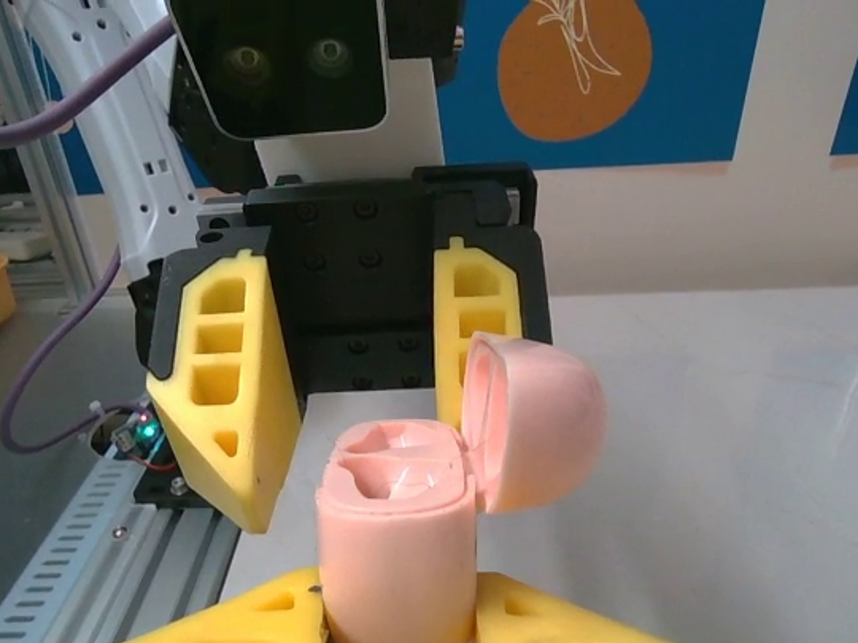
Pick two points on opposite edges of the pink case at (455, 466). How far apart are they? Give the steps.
Physical span ≈ 4.5 cm
Edges: (335, 640), (541, 344)
Span in the image = √((541 − 335)² + (640 − 344)²) = 361 px
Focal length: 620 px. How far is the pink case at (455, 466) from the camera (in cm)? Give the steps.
Depth = focal length × physical span ÷ span in the image = 620 × 4.5 ÷ 361 = 7.7 cm
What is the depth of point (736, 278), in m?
0.779
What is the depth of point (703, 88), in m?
0.669
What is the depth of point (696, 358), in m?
0.587
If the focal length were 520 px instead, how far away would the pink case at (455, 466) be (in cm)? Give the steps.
Depth = focal length × physical span ÷ span in the image = 520 × 4.5 ÷ 361 = 6.5 cm
